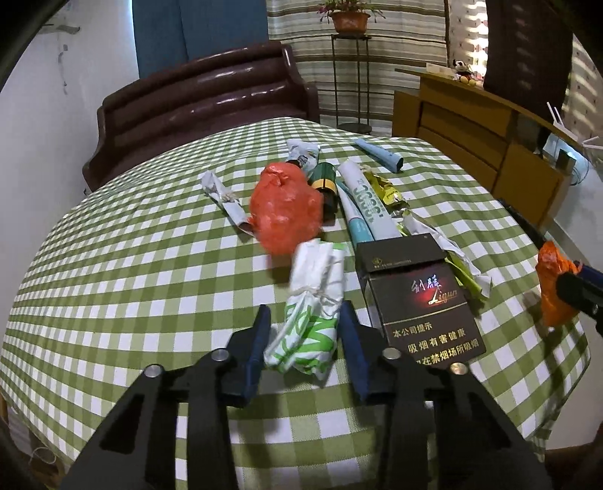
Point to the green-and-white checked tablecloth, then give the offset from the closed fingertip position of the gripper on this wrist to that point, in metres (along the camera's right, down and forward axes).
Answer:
(132,302), offset (-0.142, 0.005, 0.018)

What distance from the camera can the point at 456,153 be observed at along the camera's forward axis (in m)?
1.063

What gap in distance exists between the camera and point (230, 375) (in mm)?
69

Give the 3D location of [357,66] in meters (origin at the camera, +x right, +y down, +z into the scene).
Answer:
(0.427, -1.524, 1.384)

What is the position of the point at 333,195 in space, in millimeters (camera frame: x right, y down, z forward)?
(24, -49, 189)

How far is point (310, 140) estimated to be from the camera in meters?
0.370

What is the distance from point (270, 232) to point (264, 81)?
2098 millimetres

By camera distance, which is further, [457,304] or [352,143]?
[352,143]

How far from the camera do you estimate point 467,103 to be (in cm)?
78.8

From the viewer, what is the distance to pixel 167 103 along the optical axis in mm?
1397

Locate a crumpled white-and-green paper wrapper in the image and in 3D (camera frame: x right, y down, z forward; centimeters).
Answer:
(315, 309), at (0.5, 2.7, 10.9)

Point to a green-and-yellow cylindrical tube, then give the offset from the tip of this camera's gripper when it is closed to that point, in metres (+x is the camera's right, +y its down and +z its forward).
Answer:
(326, 185), offset (0.019, -0.093, 0.060)

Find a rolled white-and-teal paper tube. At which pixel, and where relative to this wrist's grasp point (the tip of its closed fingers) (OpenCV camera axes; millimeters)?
[371, 211], offset (52, -67, 40)

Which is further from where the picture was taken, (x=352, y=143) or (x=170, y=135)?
(x=170, y=135)

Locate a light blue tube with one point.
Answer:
(381, 155)

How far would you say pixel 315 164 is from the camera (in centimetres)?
25.2

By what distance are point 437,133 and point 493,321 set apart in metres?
1.498

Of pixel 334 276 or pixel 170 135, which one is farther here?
pixel 170 135

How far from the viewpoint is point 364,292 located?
134mm

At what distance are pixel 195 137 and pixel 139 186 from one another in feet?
4.203

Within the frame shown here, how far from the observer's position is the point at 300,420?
3.69 inches

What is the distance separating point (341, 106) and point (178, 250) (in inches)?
79.41

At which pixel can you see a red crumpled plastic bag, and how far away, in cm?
(285, 205), 14.8 cm
